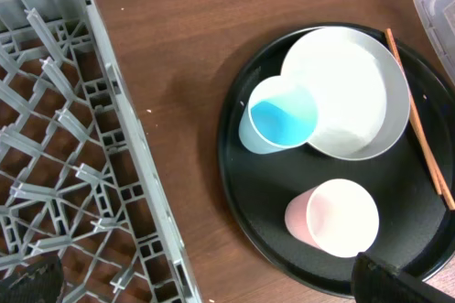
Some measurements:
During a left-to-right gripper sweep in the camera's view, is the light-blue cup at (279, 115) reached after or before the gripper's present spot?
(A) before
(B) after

(B) after

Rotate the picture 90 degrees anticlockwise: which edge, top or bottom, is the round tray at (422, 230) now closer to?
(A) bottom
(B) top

(B) top

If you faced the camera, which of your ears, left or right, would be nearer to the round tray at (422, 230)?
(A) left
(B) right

(A) left

